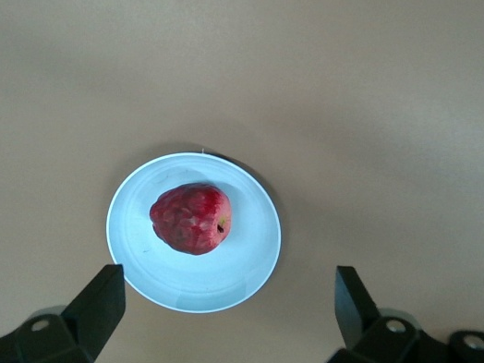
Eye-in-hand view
Prompt: If you resized a life-size image of the dark red apple to match the actual dimensions of the blue plate at 209,282, would you be enlarging it?
Response: Yes.

Prompt: To photograph it on a seamless paper sweep, which of the blue plate at 209,282 or the dark red apple would need the shorter sheet?
Response: The dark red apple.

